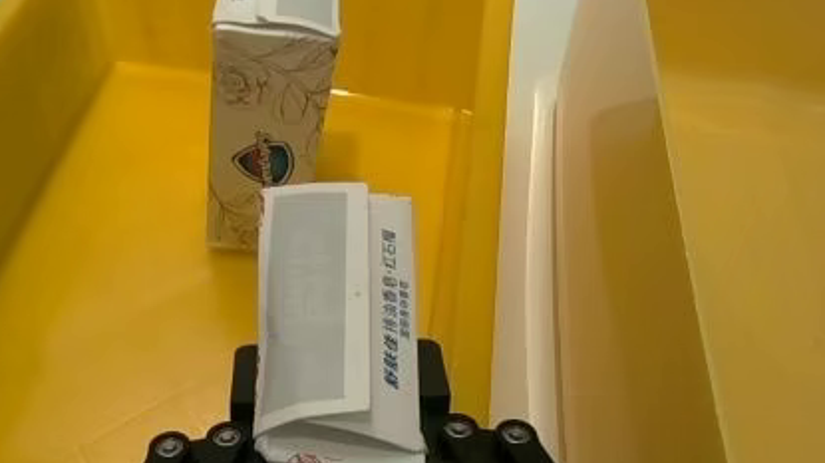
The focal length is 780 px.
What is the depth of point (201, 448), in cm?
15.3
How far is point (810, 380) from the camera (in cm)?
26.2
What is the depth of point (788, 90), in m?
0.34
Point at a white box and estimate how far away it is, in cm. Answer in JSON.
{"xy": [340, 444], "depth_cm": 15.0}
